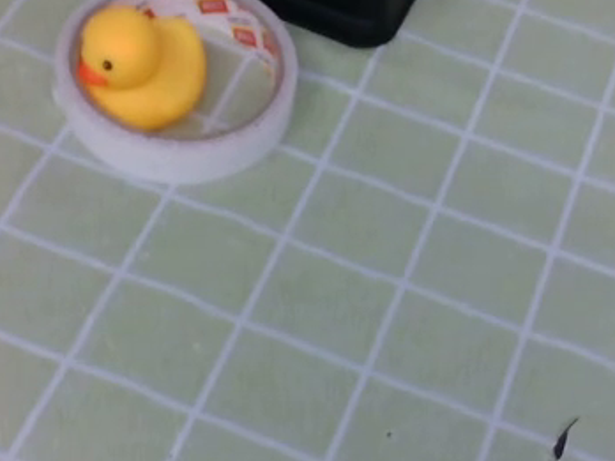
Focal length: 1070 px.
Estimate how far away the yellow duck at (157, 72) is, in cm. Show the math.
Physical size ~ 5.0 cm
Opposite edges: (80, 56), (206, 83)
Size in the image = sqrt((206 - 80)**2 + (83 - 56)**2) = 129 px
Depth = focal length * physical size / size in the image = 1070 * 5.0 / 129 = 41.5 cm
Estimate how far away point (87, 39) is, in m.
0.39
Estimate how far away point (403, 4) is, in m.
0.46
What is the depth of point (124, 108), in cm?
40.4
